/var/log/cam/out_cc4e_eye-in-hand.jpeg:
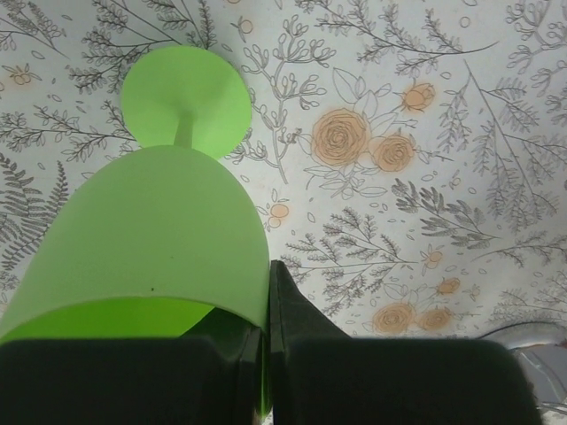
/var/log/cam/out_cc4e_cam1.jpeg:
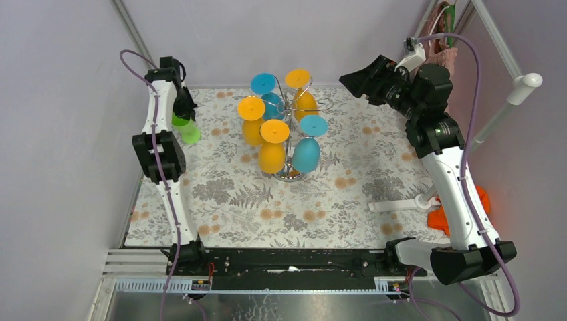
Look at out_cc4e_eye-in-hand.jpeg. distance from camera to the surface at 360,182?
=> 271 mm
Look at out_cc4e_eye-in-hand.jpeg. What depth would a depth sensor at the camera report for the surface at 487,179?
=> 284 mm
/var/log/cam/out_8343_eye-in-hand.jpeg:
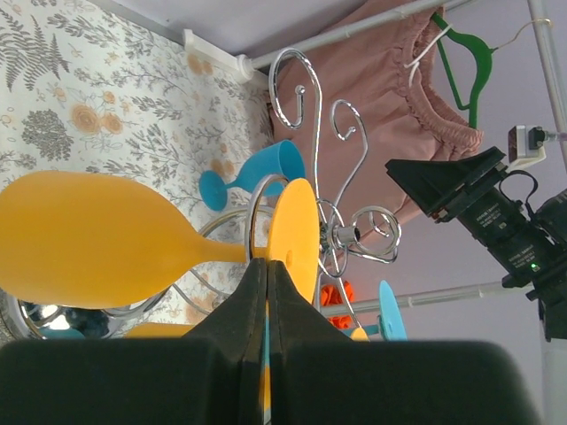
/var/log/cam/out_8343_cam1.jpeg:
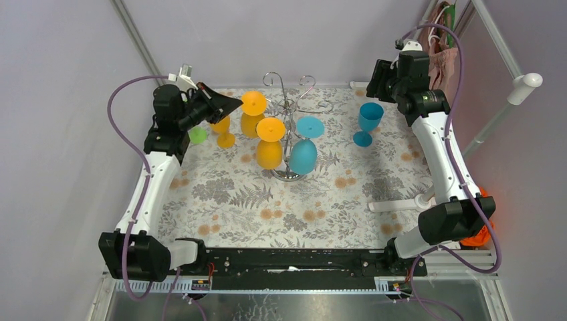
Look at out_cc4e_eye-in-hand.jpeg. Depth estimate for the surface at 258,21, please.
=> 213 mm
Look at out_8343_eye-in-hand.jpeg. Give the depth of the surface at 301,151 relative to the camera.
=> 824 mm
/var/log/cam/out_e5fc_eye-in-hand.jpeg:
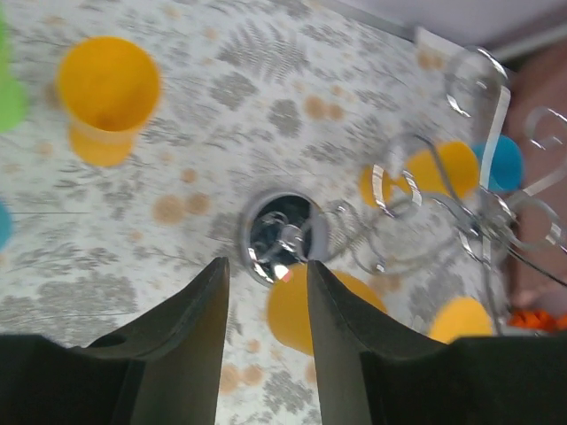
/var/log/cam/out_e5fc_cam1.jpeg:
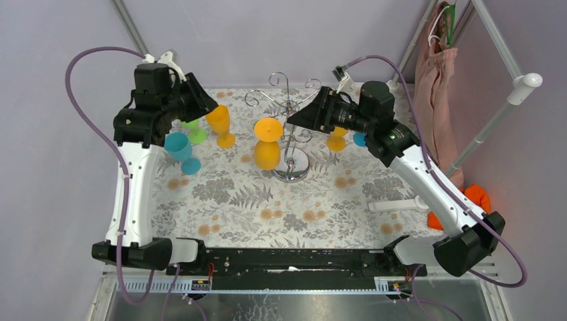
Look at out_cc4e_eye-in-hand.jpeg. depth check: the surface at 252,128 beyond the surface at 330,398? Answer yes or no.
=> Yes
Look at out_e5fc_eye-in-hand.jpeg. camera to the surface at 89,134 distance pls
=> 327 mm
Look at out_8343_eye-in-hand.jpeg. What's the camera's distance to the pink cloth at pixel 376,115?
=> 703 mm
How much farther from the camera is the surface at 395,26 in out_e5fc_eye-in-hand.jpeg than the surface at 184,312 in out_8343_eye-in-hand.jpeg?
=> 157 mm
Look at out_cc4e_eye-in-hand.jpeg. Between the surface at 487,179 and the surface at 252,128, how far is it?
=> 179 mm
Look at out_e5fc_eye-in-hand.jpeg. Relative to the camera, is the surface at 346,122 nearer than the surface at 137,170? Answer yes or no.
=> No
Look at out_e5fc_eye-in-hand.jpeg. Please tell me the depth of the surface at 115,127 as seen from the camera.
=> 411 mm
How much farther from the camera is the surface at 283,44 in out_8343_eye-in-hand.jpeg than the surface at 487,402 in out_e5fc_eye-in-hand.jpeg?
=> 815 mm
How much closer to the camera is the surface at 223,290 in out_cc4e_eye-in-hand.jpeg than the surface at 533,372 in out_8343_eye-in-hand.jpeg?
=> 676 mm
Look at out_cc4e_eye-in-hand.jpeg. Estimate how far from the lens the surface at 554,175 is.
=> 289 mm
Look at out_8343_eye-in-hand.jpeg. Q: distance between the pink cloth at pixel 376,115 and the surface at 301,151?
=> 184 mm
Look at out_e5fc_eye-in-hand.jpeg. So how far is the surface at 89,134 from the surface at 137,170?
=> 151 mm
